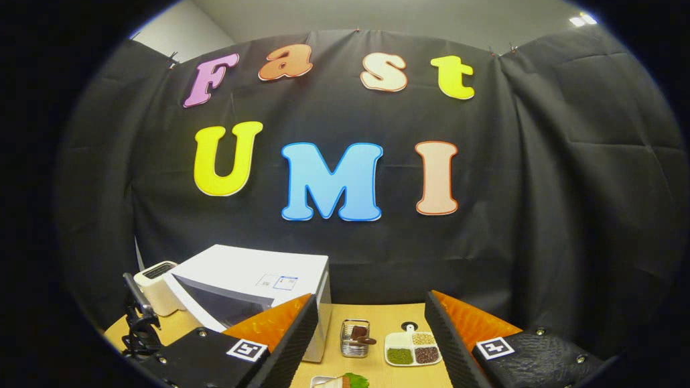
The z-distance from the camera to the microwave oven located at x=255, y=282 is 42.5 centimetres.
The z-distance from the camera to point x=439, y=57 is 70.8 centimetres.
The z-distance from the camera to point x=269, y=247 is 71.2 centimetres.
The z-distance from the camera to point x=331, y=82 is 70.9 centimetres.
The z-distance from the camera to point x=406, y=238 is 71.5 centimetres.
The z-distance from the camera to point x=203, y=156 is 69.7 centimetres.
